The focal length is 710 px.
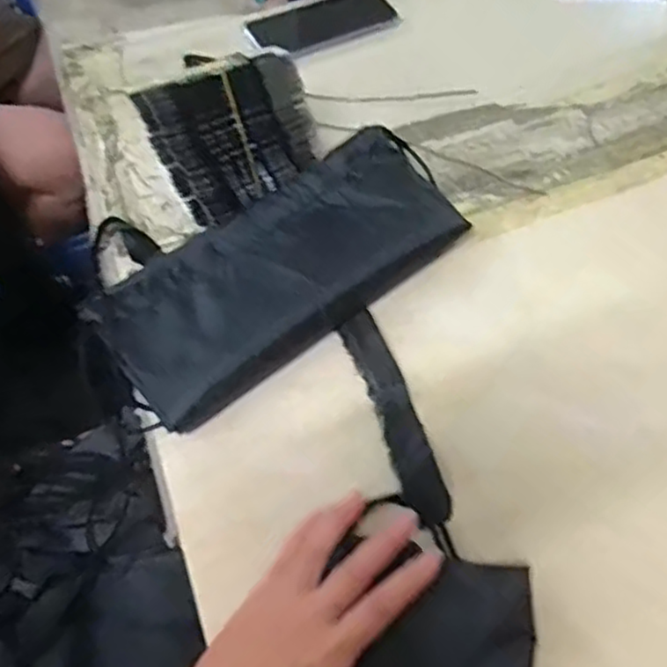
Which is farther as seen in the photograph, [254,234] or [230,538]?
[254,234]

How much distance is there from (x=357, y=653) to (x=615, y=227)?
0.37m

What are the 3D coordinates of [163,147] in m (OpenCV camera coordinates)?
(-0.128, -0.140, 0.532)

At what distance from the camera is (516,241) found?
1.796 feet

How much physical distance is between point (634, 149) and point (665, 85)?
0.323ft

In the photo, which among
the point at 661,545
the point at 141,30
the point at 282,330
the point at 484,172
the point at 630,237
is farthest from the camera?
the point at 141,30

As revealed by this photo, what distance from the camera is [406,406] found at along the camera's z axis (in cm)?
46.8

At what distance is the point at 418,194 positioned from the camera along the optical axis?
0.53 meters

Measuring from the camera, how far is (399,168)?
538 mm

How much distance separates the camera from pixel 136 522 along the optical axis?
83.3 centimetres

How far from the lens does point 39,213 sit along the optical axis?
3.434 ft

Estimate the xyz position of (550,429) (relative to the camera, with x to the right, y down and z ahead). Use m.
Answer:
(0.139, 0.062, 0.452)

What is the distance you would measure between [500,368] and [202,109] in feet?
0.93

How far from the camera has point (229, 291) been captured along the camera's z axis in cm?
49.4

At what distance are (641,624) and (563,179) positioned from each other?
35.1cm

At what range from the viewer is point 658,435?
17.46 inches

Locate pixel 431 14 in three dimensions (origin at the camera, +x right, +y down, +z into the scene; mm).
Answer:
(101, -328, 728)

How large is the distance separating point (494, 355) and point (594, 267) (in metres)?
0.11

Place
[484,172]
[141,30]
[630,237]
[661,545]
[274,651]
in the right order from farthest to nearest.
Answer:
1. [141,30]
2. [484,172]
3. [630,237]
4. [661,545]
5. [274,651]

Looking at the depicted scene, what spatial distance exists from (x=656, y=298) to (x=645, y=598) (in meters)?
0.21

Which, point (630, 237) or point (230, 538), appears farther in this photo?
point (630, 237)

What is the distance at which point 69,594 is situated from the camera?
779mm

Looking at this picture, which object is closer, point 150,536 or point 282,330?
point 282,330
